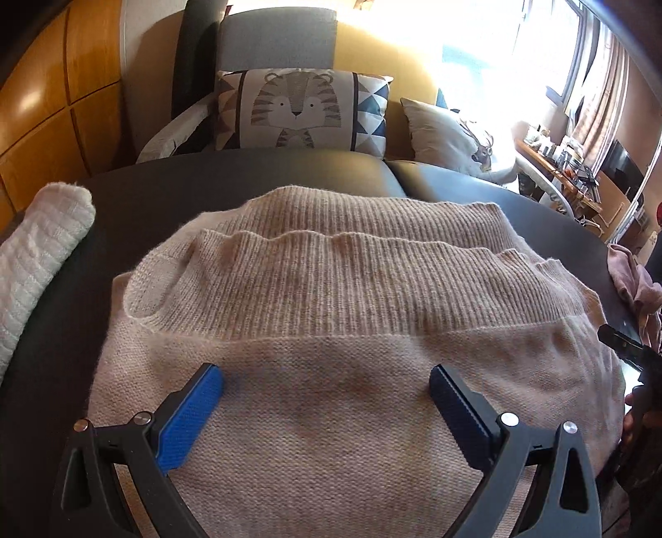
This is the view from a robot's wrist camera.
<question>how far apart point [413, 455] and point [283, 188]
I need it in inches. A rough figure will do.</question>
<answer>Straight line: 8 inches.</answer>
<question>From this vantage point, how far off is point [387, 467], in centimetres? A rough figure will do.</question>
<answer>Somewhere near 9 centimetres.</answer>
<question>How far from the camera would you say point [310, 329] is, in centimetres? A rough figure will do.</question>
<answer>It's roughly 12 centimetres from the lens.</answer>
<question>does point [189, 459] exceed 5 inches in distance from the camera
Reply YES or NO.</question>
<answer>NO</answer>
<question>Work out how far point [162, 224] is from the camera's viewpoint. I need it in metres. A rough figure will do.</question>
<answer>Depth: 0.21 metres.</answer>
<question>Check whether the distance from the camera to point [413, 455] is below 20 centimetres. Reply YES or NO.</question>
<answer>YES</answer>
